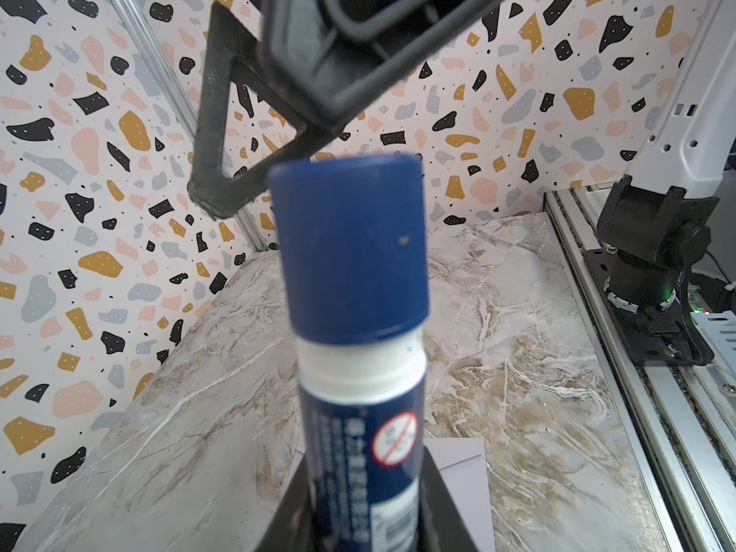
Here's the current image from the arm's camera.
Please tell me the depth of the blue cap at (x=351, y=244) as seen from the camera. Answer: 4.2cm
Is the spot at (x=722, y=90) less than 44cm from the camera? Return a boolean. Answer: True
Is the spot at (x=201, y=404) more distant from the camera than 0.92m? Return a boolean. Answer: False
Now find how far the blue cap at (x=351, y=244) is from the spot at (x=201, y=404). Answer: 54.1cm
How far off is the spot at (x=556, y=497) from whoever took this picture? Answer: 26.9cm
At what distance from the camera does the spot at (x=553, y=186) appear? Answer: 64.3cm
